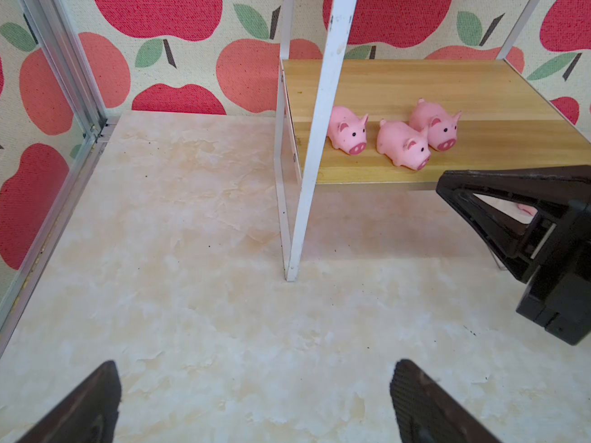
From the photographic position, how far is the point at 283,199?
45.6cm

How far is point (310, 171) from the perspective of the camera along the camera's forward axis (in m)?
0.245

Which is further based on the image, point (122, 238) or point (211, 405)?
point (122, 238)

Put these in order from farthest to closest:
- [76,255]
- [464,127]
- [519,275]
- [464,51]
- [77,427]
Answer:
[464,51], [76,255], [464,127], [519,275], [77,427]

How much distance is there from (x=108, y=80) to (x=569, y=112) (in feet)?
2.823

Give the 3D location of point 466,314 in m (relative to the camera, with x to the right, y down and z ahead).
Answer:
(0.198, 0.100, 0.397)

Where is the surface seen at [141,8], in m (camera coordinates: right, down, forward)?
(-0.233, -0.301, 0.414)

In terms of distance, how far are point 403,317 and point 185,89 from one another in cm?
48.2

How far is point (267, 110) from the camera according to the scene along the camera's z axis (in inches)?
22.41

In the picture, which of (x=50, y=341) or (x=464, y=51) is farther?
(x=464, y=51)

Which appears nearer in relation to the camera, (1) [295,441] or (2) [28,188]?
(1) [295,441]

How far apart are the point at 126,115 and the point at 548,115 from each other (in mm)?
610

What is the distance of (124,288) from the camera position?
1.151 ft

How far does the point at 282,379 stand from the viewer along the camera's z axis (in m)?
0.327

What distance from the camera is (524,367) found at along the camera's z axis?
0.373 m

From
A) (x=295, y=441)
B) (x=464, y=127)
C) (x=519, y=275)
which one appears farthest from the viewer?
(x=464, y=127)

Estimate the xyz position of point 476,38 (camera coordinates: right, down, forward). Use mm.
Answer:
(288, -277, 513)

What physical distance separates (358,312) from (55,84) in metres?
0.565

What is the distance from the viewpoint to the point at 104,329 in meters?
0.323

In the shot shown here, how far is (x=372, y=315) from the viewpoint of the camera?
14.93 inches

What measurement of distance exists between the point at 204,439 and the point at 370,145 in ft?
0.987

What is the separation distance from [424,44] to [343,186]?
381 mm

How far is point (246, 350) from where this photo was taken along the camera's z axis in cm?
33.7
